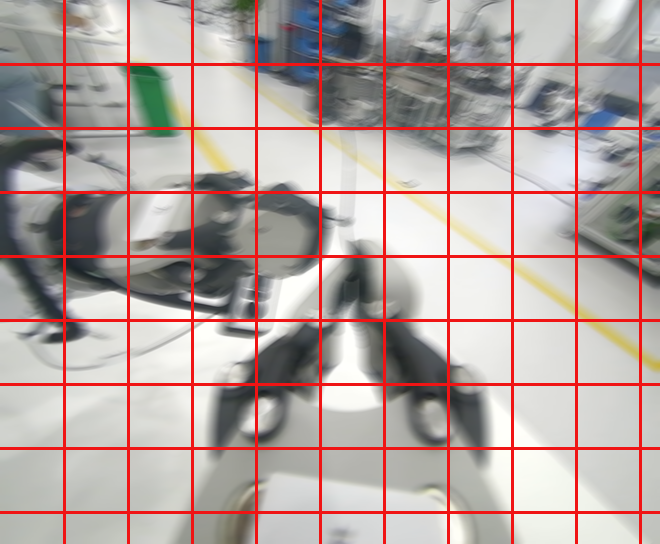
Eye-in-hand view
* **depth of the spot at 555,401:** 3.9 ft
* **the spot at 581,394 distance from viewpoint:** 4.1 ft
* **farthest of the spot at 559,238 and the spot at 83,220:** the spot at 559,238
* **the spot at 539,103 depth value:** 17.8 ft
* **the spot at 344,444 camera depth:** 0.2 ft
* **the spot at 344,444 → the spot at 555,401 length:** 5.6 ft
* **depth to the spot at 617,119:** 16.2 ft
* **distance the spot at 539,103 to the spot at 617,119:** 5.1 ft
